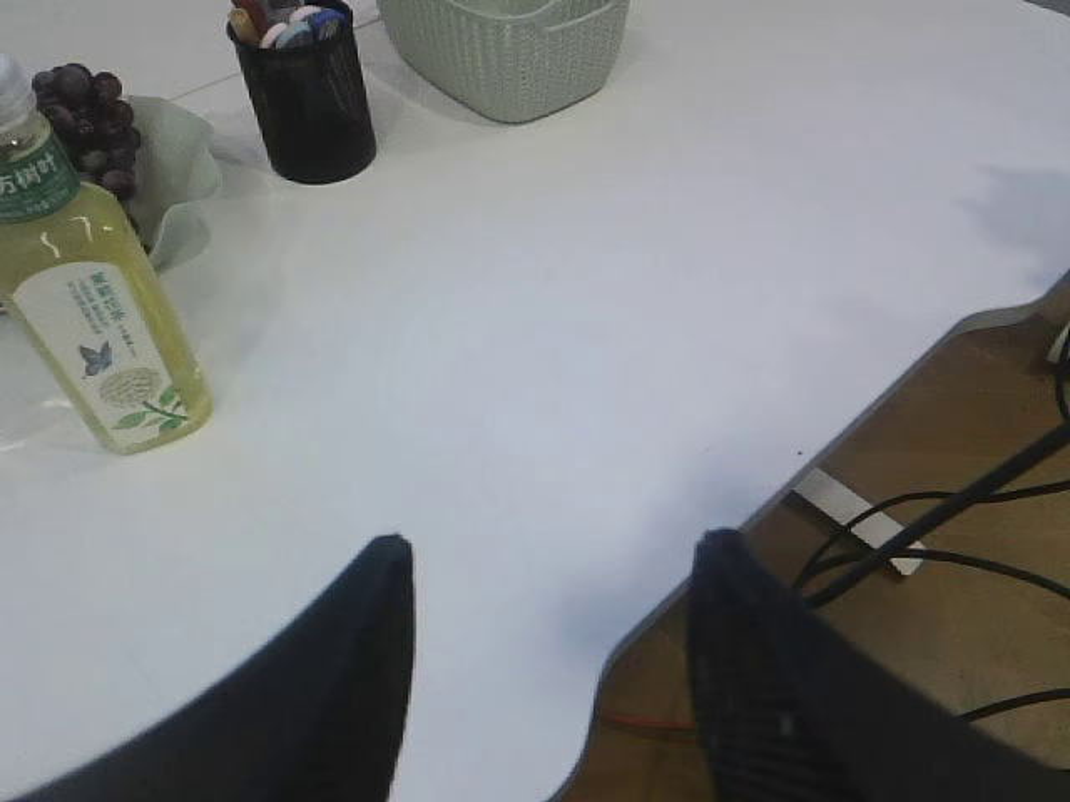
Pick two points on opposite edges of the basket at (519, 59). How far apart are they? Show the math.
Actual size ≈ 17.2 cm
Opposite edges: (407, 60), (614, 60)
Apparent size = 614 - 407 = 207 px
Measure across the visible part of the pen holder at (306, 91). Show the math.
Actual size ≈ 7.6 cm
Opposite edges: (254, 110), (361, 83)
Apparent size = √((361 - 254)² + (110 - 83)²) = 110 px
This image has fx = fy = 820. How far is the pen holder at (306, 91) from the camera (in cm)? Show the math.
Distance = focal length × actual size / apparent size = 820 × 7.6 / 110 = 56.7 cm
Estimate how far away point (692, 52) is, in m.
0.724
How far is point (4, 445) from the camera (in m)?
0.449
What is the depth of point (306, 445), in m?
0.446
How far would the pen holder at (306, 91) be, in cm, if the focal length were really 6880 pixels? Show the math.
Distance = focal length × actual size / apparent size = 6880 × 7.6 / 110 = 475.3 cm
